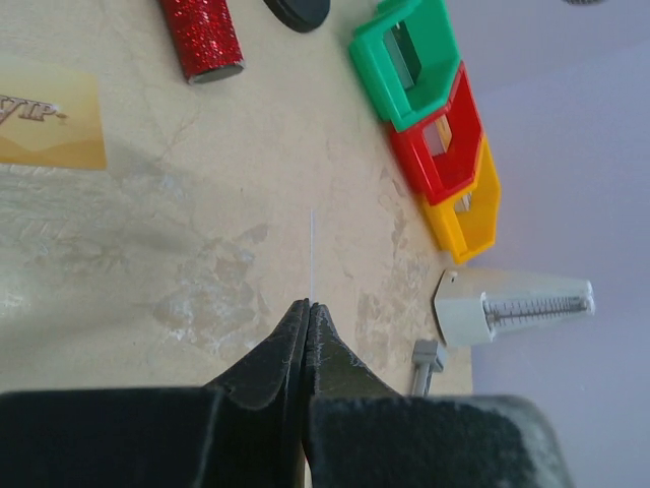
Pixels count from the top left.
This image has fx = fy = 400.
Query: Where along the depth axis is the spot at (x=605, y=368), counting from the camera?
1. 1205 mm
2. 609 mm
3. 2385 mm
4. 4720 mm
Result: 2
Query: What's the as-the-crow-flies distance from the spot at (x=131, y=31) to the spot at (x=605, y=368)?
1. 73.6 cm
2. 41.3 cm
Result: 1
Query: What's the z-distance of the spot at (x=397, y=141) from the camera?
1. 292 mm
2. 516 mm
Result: 2
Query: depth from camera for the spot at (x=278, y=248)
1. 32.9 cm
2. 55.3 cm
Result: 1
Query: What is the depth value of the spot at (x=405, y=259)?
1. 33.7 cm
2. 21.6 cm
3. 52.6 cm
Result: 3
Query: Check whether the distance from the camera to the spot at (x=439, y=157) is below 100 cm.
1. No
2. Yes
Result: 2
